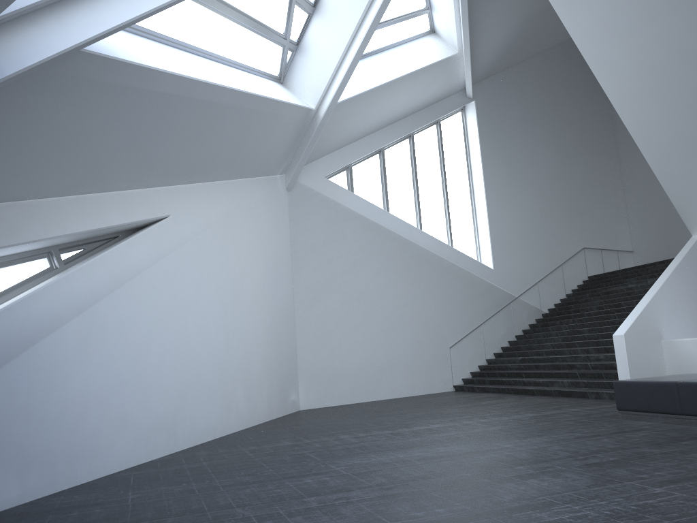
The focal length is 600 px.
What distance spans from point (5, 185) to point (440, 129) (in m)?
15.7

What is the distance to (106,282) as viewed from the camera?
25.4 ft

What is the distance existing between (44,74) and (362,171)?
12.7 metres

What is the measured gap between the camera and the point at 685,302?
14338 mm

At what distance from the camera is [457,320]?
60.5 ft

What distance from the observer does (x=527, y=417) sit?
10.1 meters

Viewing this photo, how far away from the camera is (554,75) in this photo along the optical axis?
2374 centimetres

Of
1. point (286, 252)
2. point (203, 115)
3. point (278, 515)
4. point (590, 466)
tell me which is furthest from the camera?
point (286, 252)

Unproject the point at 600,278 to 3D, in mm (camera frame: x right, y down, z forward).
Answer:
(9032, 597, 21619)

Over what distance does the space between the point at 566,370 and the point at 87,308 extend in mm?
11574

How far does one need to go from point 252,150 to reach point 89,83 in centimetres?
590

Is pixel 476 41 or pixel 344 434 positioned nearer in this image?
pixel 344 434

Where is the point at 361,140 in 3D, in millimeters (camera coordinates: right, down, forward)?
(364, -3492, 17447)

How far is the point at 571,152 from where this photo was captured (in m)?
23.5

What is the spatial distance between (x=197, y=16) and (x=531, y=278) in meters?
15.0

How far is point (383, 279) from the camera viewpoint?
17.1 metres

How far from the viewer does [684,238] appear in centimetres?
2247

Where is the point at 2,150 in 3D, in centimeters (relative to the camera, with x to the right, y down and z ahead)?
(-346, -111, 604)

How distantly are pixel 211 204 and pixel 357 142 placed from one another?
7.17 meters

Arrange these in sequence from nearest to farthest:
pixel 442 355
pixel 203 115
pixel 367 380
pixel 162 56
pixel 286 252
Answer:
pixel 162 56 → pixel 203 115 → pixel 286 252 → pixel 367 380 → pixel 442 355

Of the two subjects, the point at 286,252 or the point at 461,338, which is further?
the point at 461,338

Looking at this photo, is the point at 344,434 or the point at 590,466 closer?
the point at 590,466

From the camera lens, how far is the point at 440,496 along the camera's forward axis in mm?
5024
